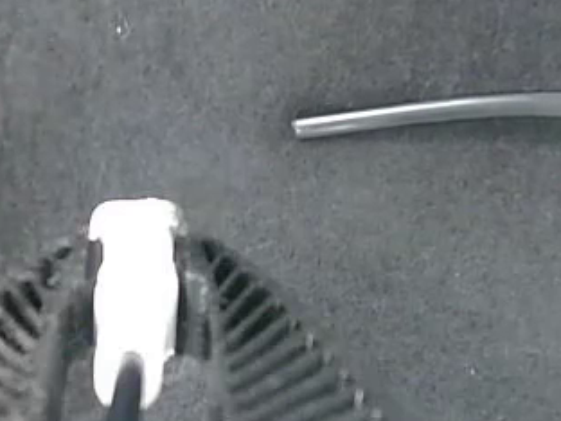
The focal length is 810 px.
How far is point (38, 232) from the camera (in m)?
0.18
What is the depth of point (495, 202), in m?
0.17
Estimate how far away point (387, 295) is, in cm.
17.9
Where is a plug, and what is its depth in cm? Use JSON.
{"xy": [133, 310], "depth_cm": 11.5}
